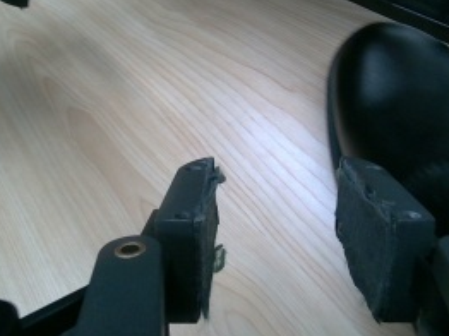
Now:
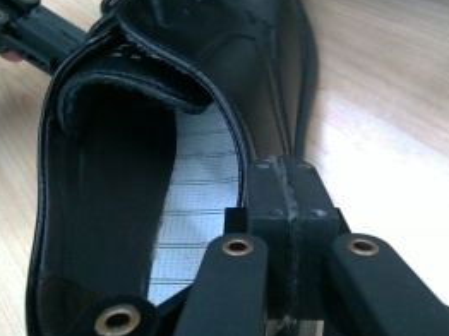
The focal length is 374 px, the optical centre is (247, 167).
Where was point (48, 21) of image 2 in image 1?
moved
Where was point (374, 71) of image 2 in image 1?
hidden
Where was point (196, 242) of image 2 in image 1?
hidden
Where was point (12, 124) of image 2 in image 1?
[33, 100]
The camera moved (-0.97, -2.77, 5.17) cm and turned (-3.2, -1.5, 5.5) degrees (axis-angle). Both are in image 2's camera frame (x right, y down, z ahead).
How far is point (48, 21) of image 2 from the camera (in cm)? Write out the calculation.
Match in image 1: it moved, so can't triangulate
Estimated depth ≈ 18.4 cm
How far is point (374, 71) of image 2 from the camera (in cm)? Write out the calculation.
Match in image 1: hidden, so can't triangulate
Estimated depth ≈ 19.9 cm
